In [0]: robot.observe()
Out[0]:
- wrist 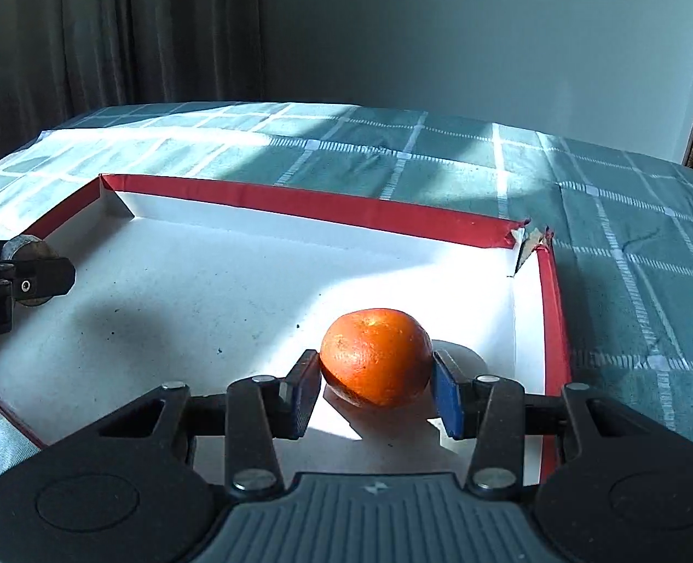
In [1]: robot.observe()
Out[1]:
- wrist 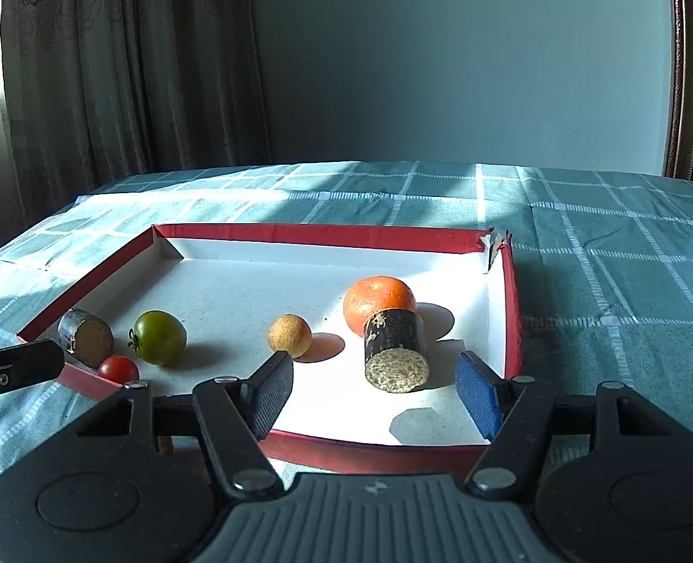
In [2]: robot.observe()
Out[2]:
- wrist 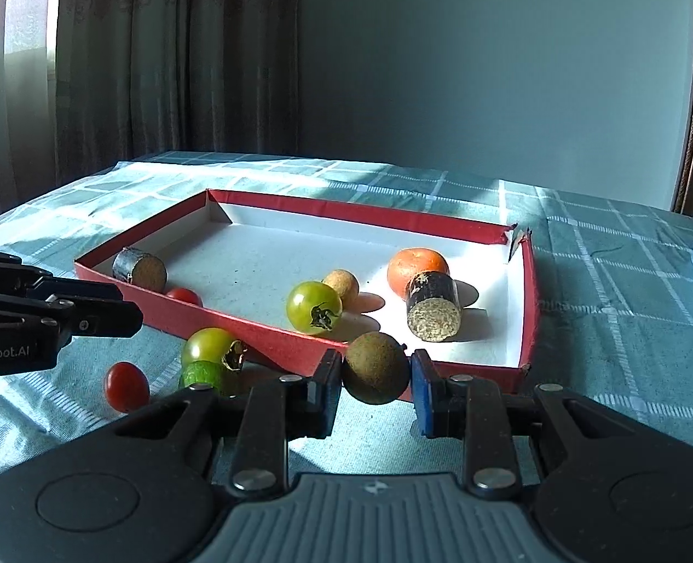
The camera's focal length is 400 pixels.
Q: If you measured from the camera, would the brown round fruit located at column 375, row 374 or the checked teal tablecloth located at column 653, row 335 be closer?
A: The brown round fruit.
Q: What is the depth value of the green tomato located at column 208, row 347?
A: 20.0 cm.
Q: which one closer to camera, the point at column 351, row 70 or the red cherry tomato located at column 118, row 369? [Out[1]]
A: The red cherry tomato located at column 118, row 369.
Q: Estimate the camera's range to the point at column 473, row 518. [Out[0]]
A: 4.9 cm.
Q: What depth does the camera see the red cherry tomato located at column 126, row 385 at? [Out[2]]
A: 18.7 cm.
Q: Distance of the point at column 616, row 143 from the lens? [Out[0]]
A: 75.7 cm.
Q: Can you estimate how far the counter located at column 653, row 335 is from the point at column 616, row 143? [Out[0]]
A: 80.3 cm.
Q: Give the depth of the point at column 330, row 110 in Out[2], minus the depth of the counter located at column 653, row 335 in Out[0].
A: 109.9 cm.
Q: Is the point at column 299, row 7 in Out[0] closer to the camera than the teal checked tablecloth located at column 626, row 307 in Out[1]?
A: Nope.
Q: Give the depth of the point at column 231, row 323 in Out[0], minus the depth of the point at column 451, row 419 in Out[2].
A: 11.0 cm.
